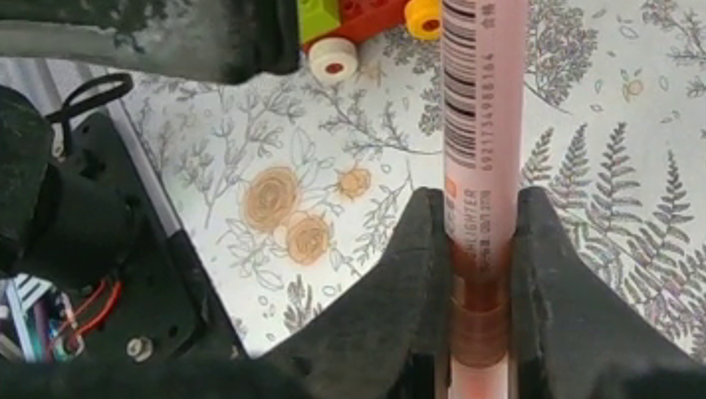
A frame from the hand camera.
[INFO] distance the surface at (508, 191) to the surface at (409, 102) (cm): 36.7
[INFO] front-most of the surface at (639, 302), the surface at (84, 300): surface at (639, 302)
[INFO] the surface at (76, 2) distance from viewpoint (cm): 8.6
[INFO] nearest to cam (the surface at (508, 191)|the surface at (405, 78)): surface at (508, 191)
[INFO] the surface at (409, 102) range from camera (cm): 47.5
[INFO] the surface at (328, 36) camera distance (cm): 49.3
